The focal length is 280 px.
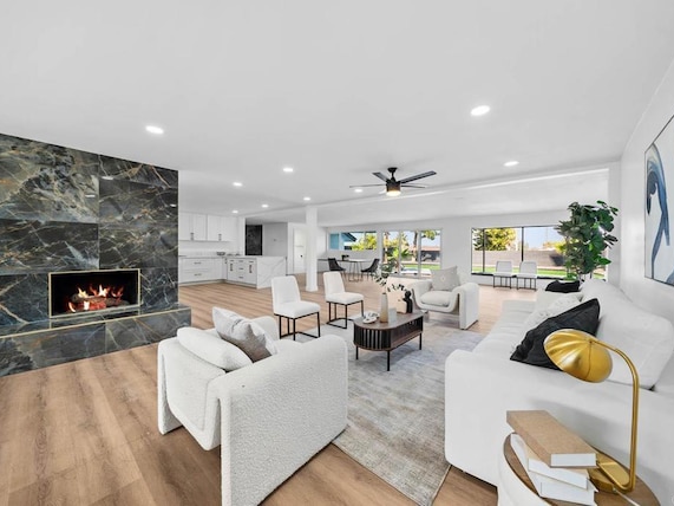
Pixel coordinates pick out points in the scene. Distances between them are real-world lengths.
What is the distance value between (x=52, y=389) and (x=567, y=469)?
351 cm

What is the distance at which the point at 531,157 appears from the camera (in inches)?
136

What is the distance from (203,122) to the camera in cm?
259

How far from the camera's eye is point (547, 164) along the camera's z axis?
3735 mm

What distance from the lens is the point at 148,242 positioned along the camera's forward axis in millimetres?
3990

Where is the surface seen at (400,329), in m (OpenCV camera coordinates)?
(0.69, 0.82, 3.04)

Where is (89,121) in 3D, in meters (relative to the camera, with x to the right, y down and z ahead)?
(-2.23, -1.19, 2.59)

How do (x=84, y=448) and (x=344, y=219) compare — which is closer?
(x=84, y=448)

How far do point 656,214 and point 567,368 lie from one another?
1.77 meters

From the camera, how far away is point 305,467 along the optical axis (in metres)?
1.58

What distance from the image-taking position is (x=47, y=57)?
1.71 m

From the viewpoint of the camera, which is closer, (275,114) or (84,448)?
(84,448)

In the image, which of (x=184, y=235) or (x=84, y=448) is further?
(x=184, y=235)

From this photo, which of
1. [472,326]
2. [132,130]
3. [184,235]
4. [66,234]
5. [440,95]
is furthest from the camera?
[184,235]

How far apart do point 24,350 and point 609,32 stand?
5.05 meters

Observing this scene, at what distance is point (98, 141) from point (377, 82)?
10.1ft

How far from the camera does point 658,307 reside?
188 centimetres

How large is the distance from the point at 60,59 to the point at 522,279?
10.0m

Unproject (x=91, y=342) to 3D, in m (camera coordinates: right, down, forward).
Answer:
(-2.66, 0.97, 3.12)

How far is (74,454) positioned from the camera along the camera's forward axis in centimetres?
168

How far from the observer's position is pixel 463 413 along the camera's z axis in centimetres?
141

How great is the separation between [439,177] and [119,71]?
3962mm

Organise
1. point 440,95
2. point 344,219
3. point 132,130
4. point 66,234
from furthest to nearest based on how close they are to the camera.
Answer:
point 344,219 → point 66,234 → point 132,130 → point 440,95
